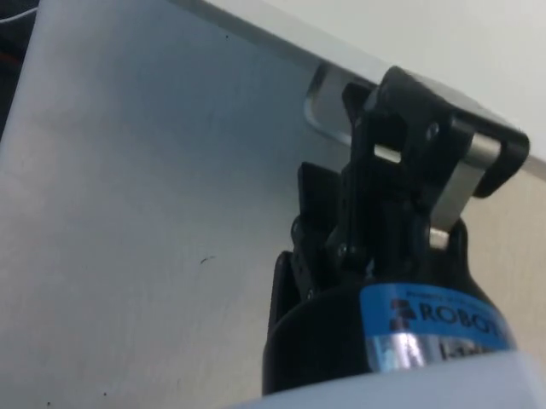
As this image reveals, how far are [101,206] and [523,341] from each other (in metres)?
0.444

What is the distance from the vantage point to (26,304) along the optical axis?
527 millimetres

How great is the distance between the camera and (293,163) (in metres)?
0.520

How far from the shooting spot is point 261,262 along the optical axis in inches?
20.63

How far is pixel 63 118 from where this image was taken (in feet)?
1.706

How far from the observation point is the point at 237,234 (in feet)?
1.716

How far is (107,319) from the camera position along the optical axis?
0.527m

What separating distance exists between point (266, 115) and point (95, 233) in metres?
0.209

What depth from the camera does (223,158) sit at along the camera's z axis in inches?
20.50

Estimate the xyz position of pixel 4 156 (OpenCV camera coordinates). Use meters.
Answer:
(-0.269, -0.057, 0.521)

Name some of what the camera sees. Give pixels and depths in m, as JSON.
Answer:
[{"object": "handle", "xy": [328, 112], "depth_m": 0.513}]

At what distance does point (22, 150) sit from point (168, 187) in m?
0.149

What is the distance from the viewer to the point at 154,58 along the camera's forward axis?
517 mm

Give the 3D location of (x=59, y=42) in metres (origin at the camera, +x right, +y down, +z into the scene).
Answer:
(-0.213, -0.170, 0.517)

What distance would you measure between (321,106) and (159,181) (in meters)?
0.178
